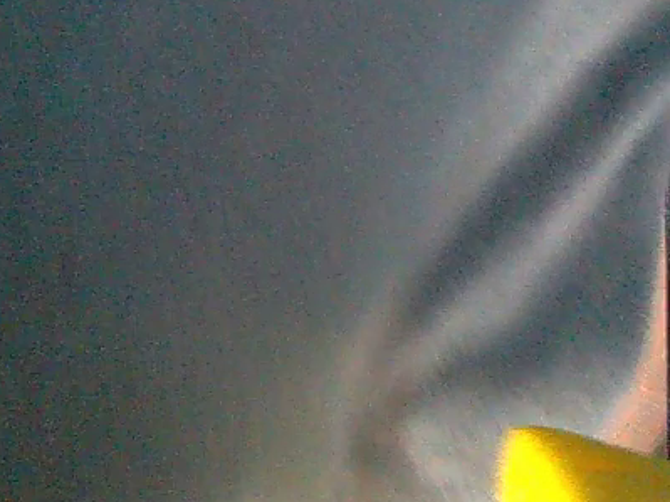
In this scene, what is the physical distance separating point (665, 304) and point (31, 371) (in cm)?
53.6

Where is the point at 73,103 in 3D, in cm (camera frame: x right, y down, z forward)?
(-3.1, -1.8, 7.5)

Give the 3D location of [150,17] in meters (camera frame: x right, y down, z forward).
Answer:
(-0.023, -0.030, 0.080)

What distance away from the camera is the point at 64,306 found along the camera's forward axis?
0.077m

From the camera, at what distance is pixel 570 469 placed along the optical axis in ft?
0.264

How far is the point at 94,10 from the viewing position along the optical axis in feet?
0.244

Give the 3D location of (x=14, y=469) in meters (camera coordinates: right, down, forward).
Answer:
(-0.041, 0.028, 0.081)

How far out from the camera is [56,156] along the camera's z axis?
0.074 metres

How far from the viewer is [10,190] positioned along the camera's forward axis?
2.81 inches

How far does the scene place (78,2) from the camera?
72 mm

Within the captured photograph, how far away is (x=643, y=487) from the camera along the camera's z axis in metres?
0.076

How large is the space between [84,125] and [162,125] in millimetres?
11

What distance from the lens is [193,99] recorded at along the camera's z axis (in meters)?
0.087

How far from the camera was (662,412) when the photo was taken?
689 millimetres
